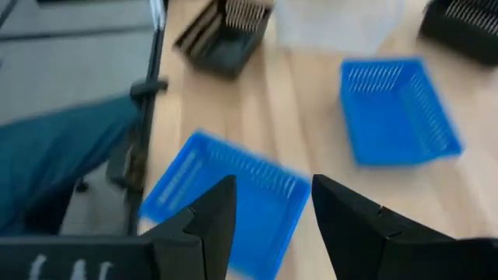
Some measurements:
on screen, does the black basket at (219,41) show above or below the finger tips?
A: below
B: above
B
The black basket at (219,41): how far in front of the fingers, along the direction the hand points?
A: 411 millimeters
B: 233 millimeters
A
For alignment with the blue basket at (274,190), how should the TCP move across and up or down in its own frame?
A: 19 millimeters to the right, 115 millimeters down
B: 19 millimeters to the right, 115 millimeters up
A
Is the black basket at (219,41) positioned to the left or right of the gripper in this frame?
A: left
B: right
A
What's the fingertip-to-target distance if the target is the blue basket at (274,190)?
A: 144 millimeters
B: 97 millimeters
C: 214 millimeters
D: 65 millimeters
C
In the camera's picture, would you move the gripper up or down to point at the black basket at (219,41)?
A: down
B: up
B
